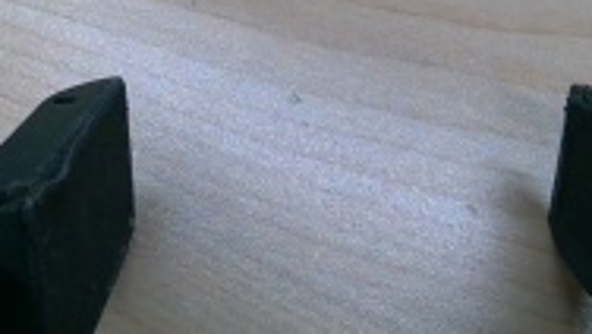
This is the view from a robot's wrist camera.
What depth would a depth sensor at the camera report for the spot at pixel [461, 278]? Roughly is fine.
0.10m.
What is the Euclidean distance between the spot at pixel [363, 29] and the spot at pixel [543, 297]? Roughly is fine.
0.05m.
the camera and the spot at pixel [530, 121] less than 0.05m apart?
No.
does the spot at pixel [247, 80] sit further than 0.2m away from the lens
No.
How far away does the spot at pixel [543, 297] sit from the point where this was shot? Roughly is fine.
0.10m.
